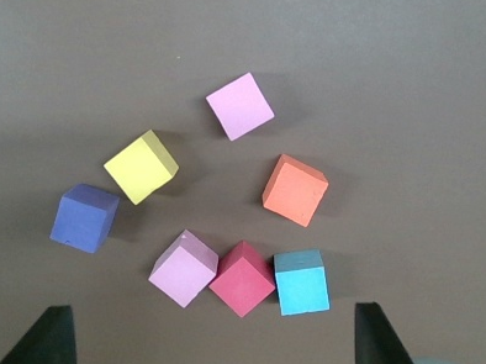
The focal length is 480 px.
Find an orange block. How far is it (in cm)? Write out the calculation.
Pixel: (295, 190)
Edges: (270, 178), (319, 202)
Size in the image = √((319 - 270)² + (202 - 178)²) = 55 px
Real size ≈ 6.5 cm
Distance = focal length × real size / size in the image = 480 × 6.5 / 55 = 56.7 cm
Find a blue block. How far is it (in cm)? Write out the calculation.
Pixel: (86, 209)
Edges: (74, 247), (94, 188)
Size in the image = √((94 - 74)² + (247 - 188)²) = 62 px
Real size ≈ 7.9 cm
Distance = focal length × real size / size in the image = 480 × 7.9 / 62 = 61.2 cm
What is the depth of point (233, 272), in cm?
59.5
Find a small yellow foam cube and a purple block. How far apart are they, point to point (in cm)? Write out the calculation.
Small yellow foam cube: pixel (143, 165), depth ≈ 56.9 cm
Purple block: pixel (239, 104), depth ≈ 55.4 cm
Offset across the image ≈ 13.6 cm
Depth offset = 56.9 - 55.4 = 1.5 cm
Distance = √(offset across the image² + depth offset²) = √(13.6² + 1.5²) = 13.7 cm
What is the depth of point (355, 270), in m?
0.650
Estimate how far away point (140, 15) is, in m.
0.599
